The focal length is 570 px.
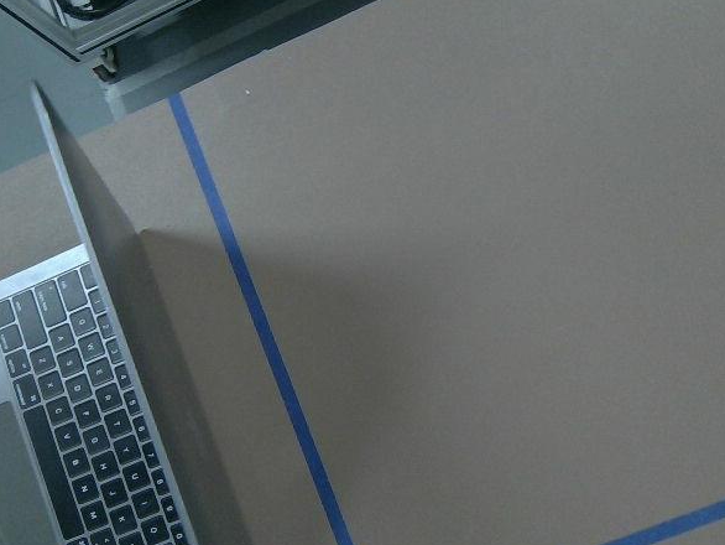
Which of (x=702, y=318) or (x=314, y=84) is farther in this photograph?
(x=314, y=84)

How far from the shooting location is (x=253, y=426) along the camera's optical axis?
15.64 inches

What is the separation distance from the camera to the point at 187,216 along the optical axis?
41.4cm

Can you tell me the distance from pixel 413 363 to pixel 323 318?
69 mm

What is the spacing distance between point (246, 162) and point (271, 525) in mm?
253

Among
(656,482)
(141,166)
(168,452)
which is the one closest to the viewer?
(168,452)

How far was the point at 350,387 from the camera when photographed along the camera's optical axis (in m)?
0.39

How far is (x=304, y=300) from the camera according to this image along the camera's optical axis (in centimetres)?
40.1

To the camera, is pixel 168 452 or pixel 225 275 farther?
pixel 225 275

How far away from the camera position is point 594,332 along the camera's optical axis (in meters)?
0.38

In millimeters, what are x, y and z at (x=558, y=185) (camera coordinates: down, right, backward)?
(-59, 131, -387)

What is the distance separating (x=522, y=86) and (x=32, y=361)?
1.282ft

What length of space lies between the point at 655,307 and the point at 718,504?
0.418ft

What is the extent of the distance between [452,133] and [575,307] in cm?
14.4

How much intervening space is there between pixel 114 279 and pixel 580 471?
30.5 cm

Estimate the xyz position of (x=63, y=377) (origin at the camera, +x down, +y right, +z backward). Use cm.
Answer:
(7.3, -20.8, -39.7)

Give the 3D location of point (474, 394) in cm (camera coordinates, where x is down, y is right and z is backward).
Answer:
(8.1, 7.4, -38.4)

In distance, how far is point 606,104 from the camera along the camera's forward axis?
1.267 ft

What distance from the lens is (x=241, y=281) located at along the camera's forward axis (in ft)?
1.33

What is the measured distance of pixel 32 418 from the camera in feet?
1.30

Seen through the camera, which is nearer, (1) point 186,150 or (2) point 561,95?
(2) point 561,95

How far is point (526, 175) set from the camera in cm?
39.0

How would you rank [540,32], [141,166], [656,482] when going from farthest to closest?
[141,166] → [540,32] → [656,482]
